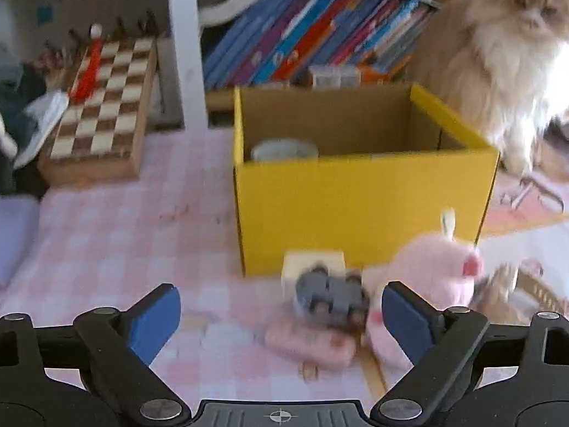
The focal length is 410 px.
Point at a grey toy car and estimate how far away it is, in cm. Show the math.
Position in the image: (331, 301)
Edge pixels: (296, 287), (368, 308)
Span in pixels = √((368 − 296)² + (308 − 287)²) = 75 px
True span ≈ 5.7 cm
Depth = focal length × true span / span in pixels = 410 × 5.7 / 75 = 31.2 cm
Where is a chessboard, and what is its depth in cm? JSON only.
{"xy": [96, 140], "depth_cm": 52.0}
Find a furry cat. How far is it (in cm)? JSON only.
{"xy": [501, 53], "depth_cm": 44.5}
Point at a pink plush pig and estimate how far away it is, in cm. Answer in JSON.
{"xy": [437, 266], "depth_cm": 28.2}
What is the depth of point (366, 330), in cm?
28.9
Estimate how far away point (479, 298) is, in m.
0.315
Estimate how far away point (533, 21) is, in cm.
40.0
